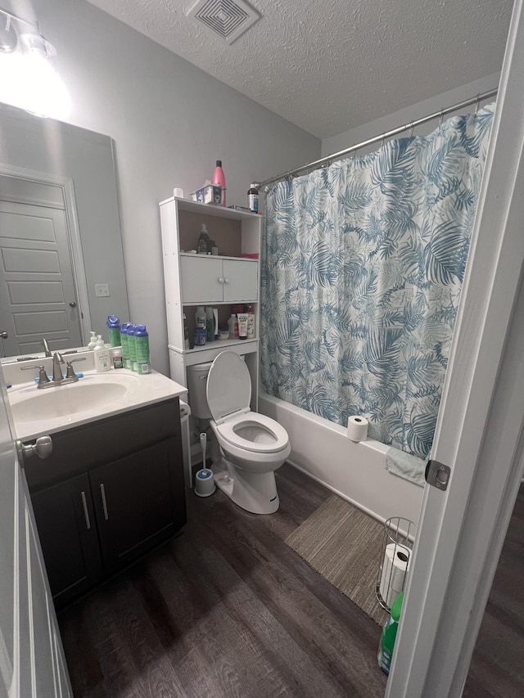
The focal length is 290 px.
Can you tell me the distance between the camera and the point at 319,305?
1.84m

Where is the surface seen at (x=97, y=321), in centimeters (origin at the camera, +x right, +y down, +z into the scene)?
(-86, -14, 152)

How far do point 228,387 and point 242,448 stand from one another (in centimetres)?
44

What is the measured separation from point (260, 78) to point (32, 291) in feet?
5.73

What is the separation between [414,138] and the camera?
1349mm

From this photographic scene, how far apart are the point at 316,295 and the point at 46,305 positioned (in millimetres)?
1438

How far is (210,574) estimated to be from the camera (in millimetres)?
1312

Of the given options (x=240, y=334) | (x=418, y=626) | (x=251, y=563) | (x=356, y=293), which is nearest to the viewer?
(x=418, y=626)

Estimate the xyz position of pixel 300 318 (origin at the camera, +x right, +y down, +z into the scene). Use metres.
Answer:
(0.26, -0.21, 1.98)

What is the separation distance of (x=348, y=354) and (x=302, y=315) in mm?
410

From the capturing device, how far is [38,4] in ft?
3.86

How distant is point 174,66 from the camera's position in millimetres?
1584

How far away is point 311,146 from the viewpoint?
238 centimetres

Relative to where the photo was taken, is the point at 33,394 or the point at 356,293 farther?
the point at 356,293

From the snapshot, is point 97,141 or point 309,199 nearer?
point 97,141

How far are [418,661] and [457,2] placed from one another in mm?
2349

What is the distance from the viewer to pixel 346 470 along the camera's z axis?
1.76 m

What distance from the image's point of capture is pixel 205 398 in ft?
5.91

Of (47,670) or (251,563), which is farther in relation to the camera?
(251,563)

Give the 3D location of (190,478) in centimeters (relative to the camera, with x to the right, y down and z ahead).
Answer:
(-46, 82, 185)

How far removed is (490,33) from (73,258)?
7.45 feet

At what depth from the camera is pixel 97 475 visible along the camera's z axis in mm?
1096

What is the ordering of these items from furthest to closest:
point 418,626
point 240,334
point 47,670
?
point 240,334, point 418,626, point 47,670
